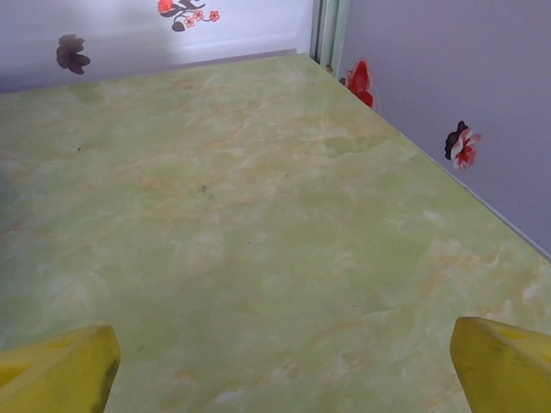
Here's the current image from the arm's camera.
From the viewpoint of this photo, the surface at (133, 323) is 174 mm away.
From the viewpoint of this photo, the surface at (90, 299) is 183 mm away.
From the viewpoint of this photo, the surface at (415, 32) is 343 mm away.
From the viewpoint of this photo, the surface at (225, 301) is 185 mm away.
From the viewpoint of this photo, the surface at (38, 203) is 235 mm away.
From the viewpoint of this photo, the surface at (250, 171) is 265 mm away.
